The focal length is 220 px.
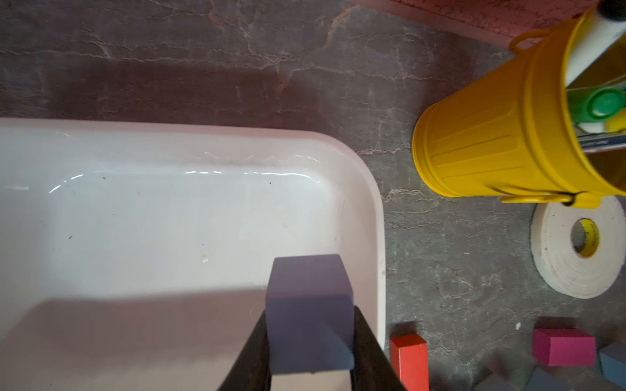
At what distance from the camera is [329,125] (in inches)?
7.92

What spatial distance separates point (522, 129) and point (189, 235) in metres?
0.23

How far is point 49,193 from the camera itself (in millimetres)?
161

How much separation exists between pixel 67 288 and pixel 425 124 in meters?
0.31

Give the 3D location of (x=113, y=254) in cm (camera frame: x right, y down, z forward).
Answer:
(-14.9, 4.3, 16.6)

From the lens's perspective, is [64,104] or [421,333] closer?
[64,104]

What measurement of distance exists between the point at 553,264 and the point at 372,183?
25.0 cm

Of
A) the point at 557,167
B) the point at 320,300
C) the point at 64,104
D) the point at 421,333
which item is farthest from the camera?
the point at 421,333

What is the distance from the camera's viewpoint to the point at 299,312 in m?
0.07

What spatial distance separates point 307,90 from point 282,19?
0.206 feet

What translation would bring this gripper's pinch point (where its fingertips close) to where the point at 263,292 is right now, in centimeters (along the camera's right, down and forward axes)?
(-3.9, 2.6, 8.7)

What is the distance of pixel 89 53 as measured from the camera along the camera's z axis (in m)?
0.17

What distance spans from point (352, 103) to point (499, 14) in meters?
0.19

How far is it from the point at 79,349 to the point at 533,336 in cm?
41.9

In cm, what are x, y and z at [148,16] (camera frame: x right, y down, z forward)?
(-13.0, -13.4, 17.7)

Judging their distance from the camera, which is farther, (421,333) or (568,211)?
(568,211)

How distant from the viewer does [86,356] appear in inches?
6.40

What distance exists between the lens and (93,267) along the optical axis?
0.16 m

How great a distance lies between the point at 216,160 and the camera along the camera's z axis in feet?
0.54

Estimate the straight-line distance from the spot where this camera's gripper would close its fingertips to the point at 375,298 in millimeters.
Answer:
61

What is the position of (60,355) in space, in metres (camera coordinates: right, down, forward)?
(-0.182, 0.110, 0.160)

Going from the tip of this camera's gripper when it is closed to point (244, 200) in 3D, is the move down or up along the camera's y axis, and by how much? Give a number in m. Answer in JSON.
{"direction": "up", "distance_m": 0.045}

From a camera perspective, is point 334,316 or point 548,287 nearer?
point 334,316

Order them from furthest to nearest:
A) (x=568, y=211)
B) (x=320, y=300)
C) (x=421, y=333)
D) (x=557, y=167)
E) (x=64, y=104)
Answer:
(x=568, y=211), (x=421, y=333), (x=64, y=104), (x=557, y=167), (x=320, y=300)

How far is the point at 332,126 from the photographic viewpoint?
20.2 centimetres

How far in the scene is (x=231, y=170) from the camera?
0.18 m

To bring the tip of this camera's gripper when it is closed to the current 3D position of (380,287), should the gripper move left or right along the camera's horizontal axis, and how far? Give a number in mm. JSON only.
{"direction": "right", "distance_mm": 43}
